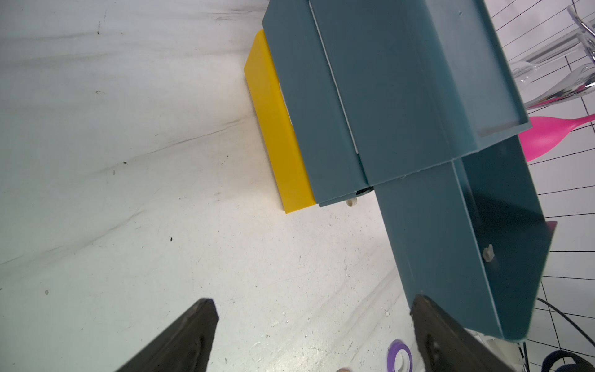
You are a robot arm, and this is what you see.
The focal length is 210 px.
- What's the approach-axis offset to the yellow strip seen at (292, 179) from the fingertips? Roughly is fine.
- 16 cm.
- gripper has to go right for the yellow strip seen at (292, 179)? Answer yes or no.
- No.
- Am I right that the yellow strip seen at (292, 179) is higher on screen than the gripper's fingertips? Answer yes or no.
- Yes.
